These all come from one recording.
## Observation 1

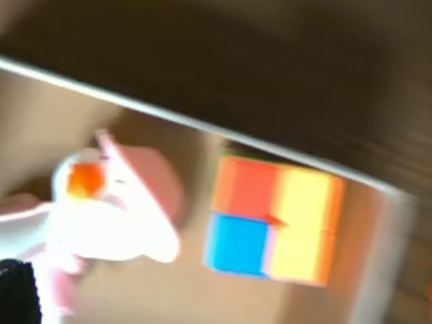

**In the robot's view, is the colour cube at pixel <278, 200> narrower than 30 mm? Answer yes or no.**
No

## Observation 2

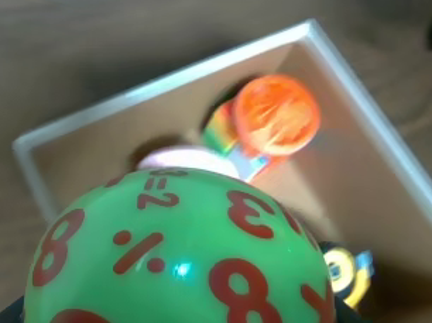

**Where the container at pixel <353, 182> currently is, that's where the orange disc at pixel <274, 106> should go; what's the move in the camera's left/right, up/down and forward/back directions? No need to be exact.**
Right by 54 mm, down by 47 mm and forward by 17 mm

